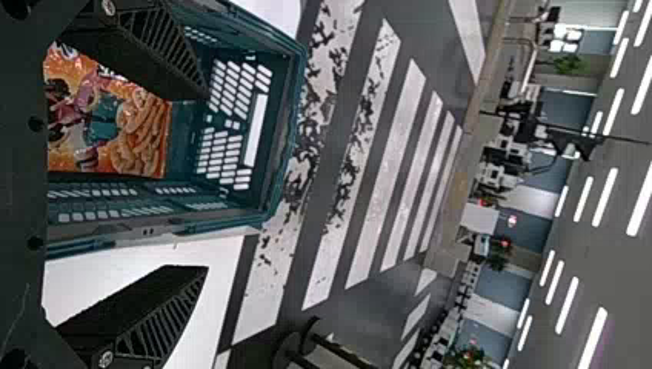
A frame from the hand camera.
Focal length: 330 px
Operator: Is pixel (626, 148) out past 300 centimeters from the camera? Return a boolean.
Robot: True
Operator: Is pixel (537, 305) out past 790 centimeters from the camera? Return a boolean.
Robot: True
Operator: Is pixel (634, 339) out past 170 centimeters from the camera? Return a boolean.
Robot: True
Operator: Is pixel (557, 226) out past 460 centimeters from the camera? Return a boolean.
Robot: True
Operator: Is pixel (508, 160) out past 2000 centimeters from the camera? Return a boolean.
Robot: False
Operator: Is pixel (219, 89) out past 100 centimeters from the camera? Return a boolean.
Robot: False
